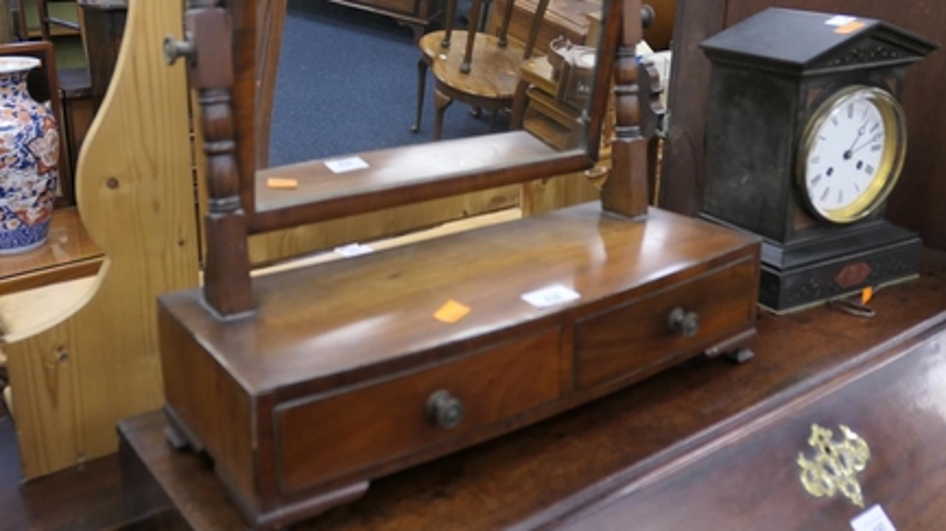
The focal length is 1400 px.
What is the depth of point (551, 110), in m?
1.321
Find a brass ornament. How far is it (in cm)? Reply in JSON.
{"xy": [835, 464], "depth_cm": 125.8}
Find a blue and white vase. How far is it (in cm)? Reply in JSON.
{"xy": [1, 154], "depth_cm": 202.8}
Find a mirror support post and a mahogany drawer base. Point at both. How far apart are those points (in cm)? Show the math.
Mirror support post: at (210, 86), depth ~ 106.7 cm
Mahogany drawer base: at (435, 366), depth ~ 106.8 cm
Offset in the image plane ~ 27.4 cm
Depth offset = 106.8 - 106.7 = 0.1 cm
Distance = sqrt(offset in the image plane**2 + depth offset**2) = sqrt(27.4**2 + 0.1**2) = 27.4 cm
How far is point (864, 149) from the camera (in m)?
1.419
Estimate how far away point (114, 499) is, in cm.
118.8
